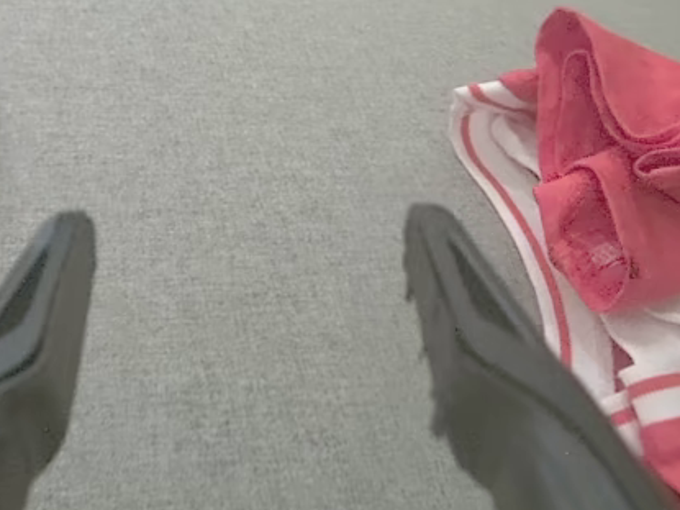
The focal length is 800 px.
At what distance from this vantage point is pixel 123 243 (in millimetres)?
239

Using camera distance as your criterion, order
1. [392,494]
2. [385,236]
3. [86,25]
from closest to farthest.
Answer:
[392,494] < [385,236] < [86,25]

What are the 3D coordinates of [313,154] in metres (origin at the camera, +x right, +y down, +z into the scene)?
(-0.010, -0.036, 0.289)

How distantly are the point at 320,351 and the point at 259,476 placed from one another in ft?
0.135

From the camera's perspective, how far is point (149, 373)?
0.699 ft

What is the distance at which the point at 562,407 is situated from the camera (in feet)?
0.252

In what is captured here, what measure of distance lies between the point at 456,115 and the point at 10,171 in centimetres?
17.0

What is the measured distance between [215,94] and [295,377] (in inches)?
5.04

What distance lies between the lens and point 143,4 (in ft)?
1.127

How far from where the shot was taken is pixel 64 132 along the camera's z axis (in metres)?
0.267

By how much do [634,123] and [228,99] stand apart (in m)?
0.142

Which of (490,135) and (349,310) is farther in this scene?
(490,135)

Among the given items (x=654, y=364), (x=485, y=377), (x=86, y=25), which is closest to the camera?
(x=485, y=377)

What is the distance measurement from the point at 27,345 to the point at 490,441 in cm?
4.8

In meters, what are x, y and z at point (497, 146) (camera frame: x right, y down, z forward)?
(0.061, -0.043, 0.320)

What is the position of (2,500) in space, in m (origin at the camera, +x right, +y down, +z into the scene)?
(-0.032, 0.024, 0.076)

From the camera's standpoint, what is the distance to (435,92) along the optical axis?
33.8cm

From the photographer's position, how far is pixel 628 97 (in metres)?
0.264

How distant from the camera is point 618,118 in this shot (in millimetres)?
256

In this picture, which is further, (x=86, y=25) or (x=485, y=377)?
(x=86, y=25)

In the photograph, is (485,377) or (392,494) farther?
(392,494)

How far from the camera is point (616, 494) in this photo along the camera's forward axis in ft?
0.225
